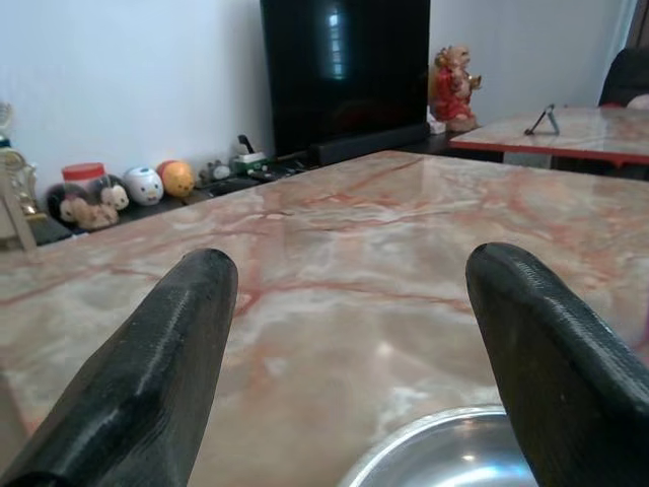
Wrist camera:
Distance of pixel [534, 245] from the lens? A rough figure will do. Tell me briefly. I'd say 19 in.
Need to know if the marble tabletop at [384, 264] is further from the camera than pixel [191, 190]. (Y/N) N
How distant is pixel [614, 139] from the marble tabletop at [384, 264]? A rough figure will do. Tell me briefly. Close to 36 in.
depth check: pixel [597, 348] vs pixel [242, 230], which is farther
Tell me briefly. Pixel [242, 230], it's more distant.
